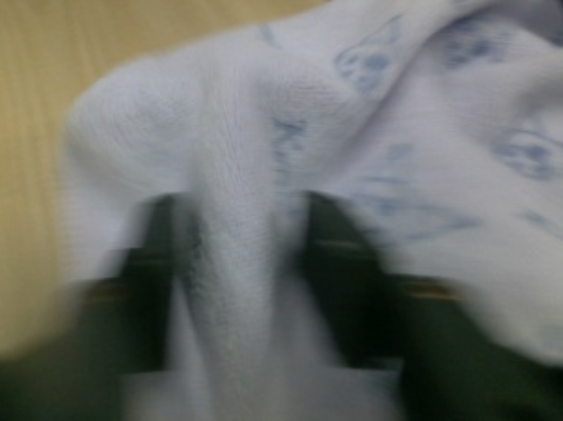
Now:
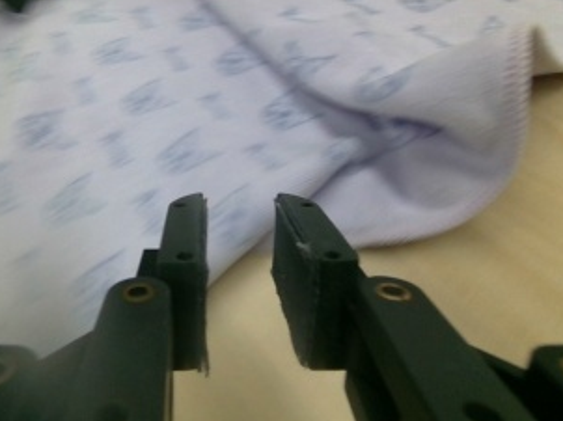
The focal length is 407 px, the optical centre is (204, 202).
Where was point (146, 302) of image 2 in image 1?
on the gripper
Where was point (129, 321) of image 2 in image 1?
on the gripper
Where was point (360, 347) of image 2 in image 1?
on the gripper
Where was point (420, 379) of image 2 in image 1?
on the gripper
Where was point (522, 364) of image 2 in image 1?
out of view
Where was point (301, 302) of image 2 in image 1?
on the gripper
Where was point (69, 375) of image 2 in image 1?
on the gripper
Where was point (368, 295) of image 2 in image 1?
on the gripper
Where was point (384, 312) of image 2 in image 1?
on the gripper
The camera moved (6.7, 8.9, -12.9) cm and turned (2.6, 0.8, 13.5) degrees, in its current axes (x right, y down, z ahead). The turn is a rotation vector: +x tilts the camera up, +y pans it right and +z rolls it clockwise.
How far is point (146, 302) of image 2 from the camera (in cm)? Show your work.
In image 1: it moves with the camera, so can't triangulate
Depth by eye: about 6.7 cm
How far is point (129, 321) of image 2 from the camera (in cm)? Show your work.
In image 1: it moves with the camera, so can't triangulate
Depth by eye: about 6.2 cm
